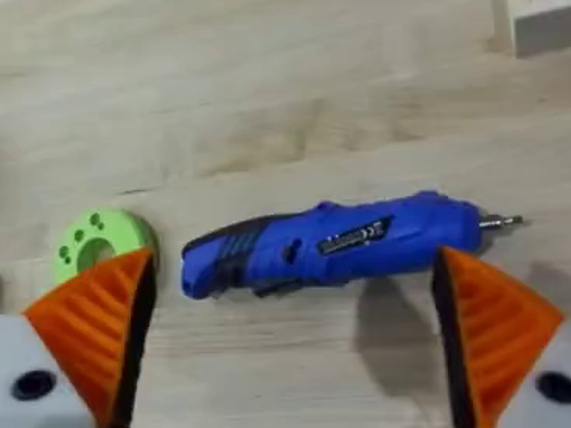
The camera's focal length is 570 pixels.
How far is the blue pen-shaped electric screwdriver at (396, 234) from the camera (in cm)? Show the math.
Actual size ≈ 22.2 cm
Edges: (184, 264), (520, 217)
Apparent size = sqrt((520 - 184)^2 + (264 - 217)^2) = 339 px
Distance = focal length * actual size / apparent size = 570 * 22.2 / 339 = 37.3 cm
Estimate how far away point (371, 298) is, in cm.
37.9
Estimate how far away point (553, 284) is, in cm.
33.9
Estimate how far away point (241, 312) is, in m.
0.413
